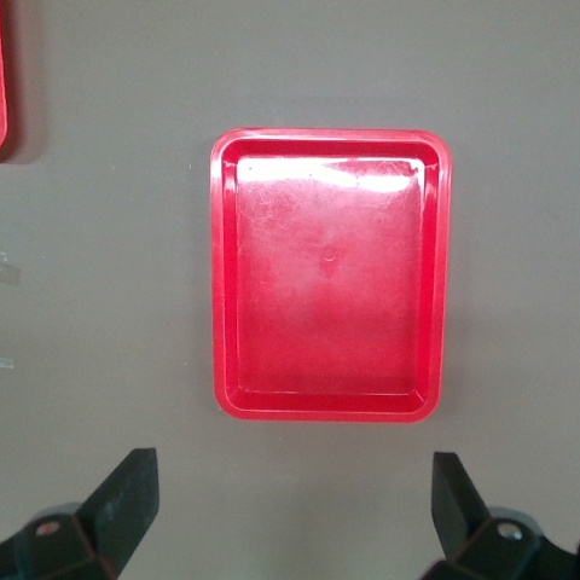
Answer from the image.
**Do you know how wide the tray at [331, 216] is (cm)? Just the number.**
26.0

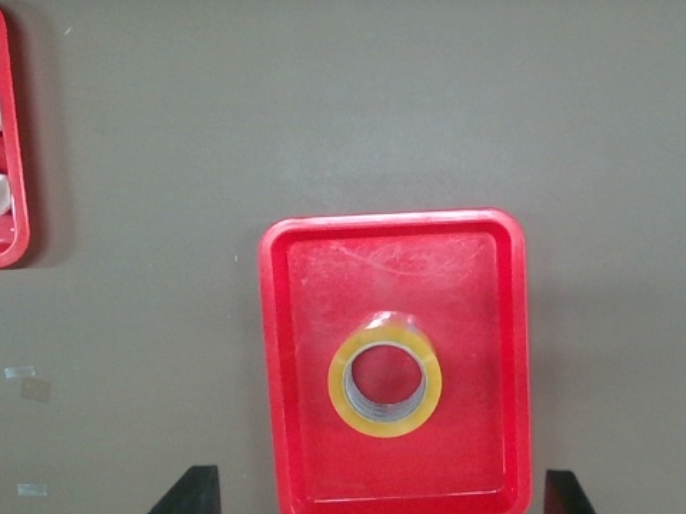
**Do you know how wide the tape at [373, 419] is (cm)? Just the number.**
11.5

